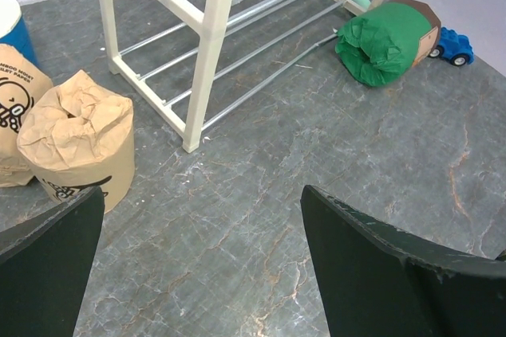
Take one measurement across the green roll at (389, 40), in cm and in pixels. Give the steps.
Real span ≈ 10.6 cm
Opposite edges: (368, 11), (410, 67)
Span in pixels = √((410 - 368)² + (67 - 11)²) = 70 px
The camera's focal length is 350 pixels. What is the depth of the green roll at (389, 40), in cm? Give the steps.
Distance from the camera = focal length · real span / span in pixels = 350 · 10.6 / 70 = 53.0 cm
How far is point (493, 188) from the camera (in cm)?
49.7
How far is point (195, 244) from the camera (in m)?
0.393
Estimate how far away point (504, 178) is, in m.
0.510
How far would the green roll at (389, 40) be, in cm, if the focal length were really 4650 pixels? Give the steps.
Distance from the camera = focal length · real span / span in pixels = 4650 · 10.6 / 70 = 704.1 cm
